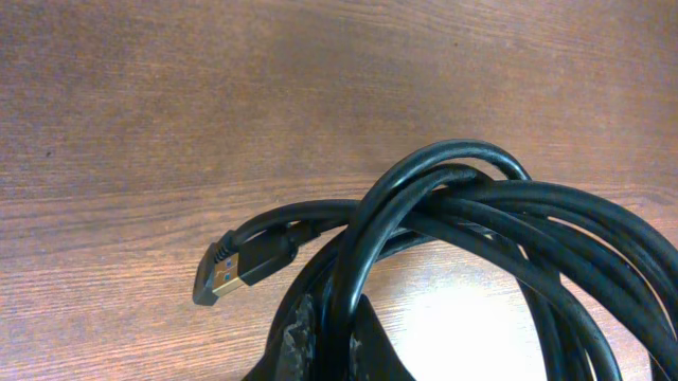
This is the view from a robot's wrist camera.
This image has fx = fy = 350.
the spot at pixel (605, 20) camera depth:
16.1 in
camera range to the spot at pixel (96, 120):
8.0 in
nearer the camera, the spot at pixel (192, 253) or the spot at pixel (483, 186):
The spot at pixel (483, 186)
viewer distance to the spot at pixel (168, 219):
8.4 in
